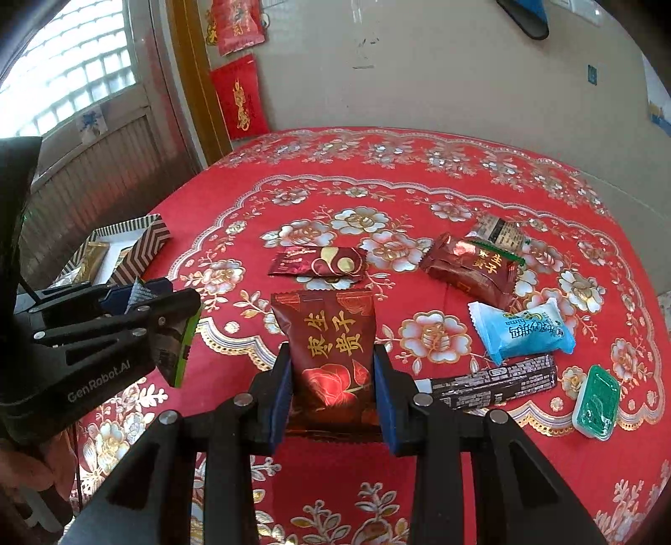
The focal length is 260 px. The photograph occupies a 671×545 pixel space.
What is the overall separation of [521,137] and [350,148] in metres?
0.41

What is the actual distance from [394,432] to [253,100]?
77.1 cm

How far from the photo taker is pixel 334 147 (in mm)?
442

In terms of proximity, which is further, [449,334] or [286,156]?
[286,156]

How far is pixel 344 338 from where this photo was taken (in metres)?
0.11

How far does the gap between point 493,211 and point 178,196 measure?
1.678 feet

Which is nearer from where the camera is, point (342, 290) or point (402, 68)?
point (342, 290)

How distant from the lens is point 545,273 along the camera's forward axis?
18.5cm

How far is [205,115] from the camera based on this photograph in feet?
1.92

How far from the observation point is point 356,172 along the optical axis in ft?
1.15

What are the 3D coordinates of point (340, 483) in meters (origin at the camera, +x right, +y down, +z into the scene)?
(0.004, 0.110, 0.111)

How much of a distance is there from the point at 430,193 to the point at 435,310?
181 mm

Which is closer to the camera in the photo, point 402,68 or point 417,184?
point 417,184

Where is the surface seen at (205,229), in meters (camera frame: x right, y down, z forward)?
(-0.164, -0.069, 0.300)

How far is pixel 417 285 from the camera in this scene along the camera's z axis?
19.9 cm

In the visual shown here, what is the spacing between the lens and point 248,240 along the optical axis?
0.880 ft

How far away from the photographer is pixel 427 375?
0.488ft

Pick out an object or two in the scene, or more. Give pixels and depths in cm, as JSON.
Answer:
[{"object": "dark red packet", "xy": [331, 348], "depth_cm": 10.6}]
